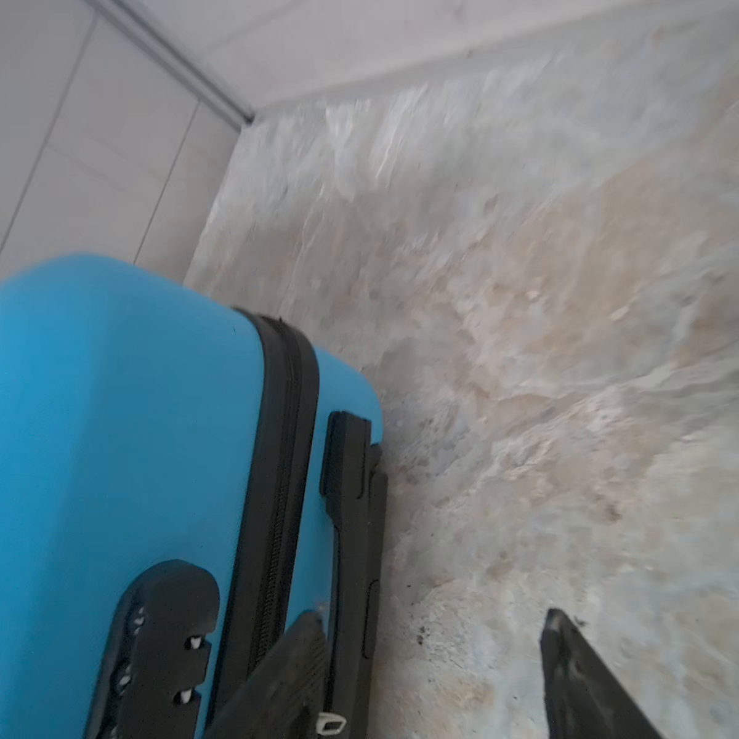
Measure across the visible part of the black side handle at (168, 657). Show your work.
Actual size ≈ 3.5 cm
Edge pixels: (107, 643), (207, 666)
Size in the image = √((207 − 107)² + (666 − 643)²) = 103 px
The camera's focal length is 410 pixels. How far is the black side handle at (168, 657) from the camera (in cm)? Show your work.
Distance = focal length × actual size / size in the image = 410 × 3.5 / 103 = 13.9 cm
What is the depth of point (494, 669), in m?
0.226
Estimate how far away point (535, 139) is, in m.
0.300
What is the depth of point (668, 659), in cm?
18.5
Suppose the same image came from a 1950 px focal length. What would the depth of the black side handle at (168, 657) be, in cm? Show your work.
Distance = focal length × actual size / size in the image = 1950 × 3.5 / 103 = 66.3 cm
